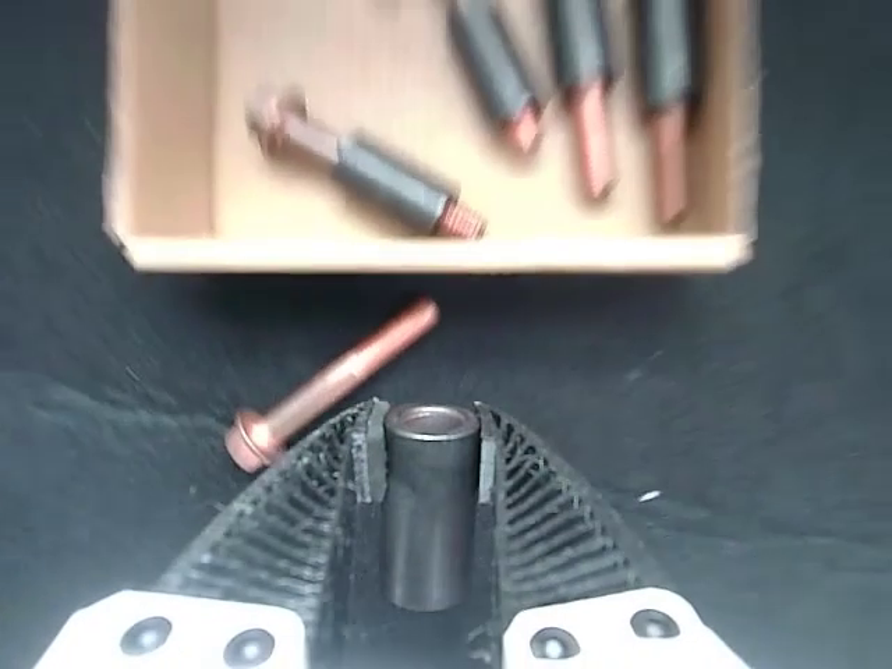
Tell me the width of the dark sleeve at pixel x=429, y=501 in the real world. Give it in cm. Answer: Somewhere near 1.8 centimetres.
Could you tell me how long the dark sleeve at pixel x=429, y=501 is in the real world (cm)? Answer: I make the dark sleeve at pixel x=429, y=501 about 4.2 centimetres.
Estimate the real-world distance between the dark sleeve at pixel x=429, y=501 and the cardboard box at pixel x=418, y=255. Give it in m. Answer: It's about 0.068 metres.
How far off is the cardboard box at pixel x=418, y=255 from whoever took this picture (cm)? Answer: Estimated at 16.6 centimetres.
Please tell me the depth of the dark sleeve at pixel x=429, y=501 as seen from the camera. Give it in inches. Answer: Maybe 4.8 inches.
